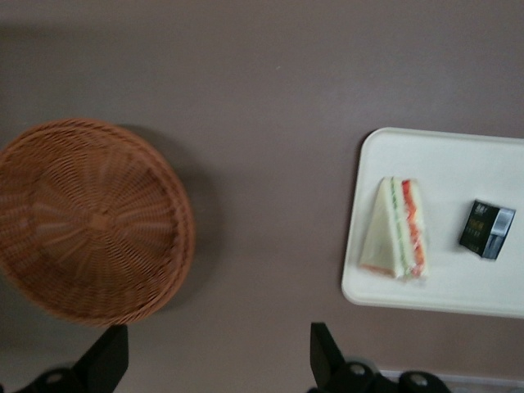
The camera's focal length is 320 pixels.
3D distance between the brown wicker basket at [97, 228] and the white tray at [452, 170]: 20.8 inches
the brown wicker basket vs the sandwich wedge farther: The brown wicker basket
